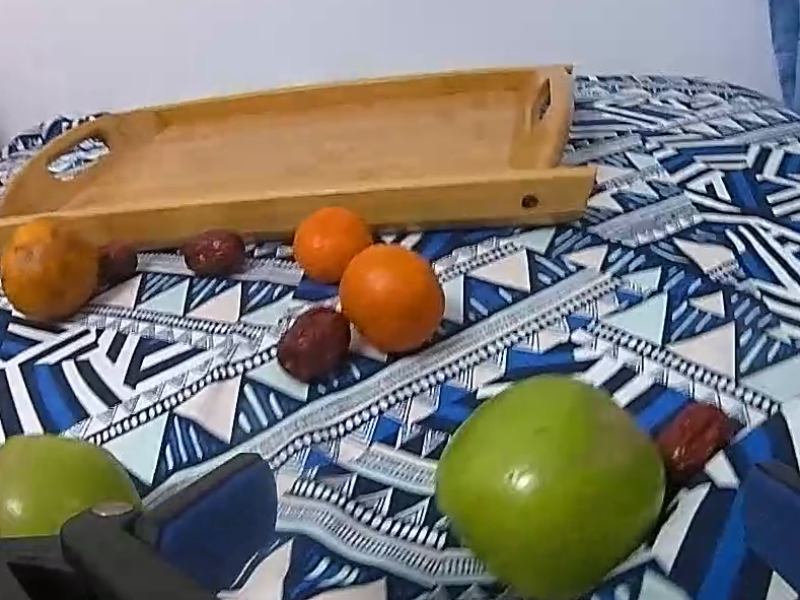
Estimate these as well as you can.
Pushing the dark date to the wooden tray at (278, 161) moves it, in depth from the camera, farther
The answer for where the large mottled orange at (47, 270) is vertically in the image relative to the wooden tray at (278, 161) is down.
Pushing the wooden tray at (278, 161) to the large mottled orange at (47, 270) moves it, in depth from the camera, closer
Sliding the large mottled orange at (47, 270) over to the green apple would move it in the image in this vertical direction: down.
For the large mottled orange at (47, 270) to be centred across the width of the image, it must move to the right.
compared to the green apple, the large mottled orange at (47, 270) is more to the left in this shot.
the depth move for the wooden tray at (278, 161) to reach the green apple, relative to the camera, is closer
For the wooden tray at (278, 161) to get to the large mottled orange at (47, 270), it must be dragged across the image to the left.
